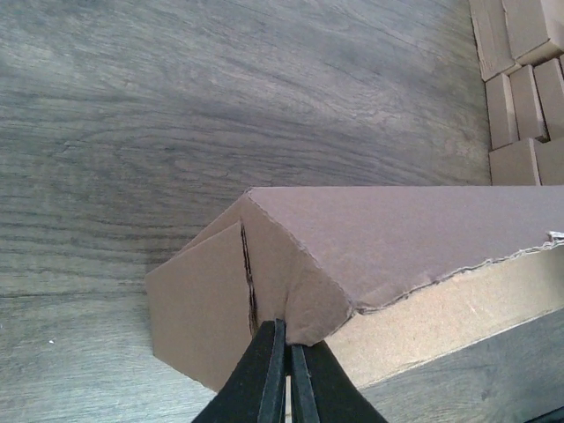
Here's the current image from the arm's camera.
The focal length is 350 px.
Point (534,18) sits 54 centimeters from the camera.
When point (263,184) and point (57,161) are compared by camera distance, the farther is point (263,184).
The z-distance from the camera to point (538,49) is 53 centimeters.
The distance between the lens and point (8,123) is 24 centimeters.
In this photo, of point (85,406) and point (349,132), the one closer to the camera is point (85,406).
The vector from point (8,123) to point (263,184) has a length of 20 centimeters.
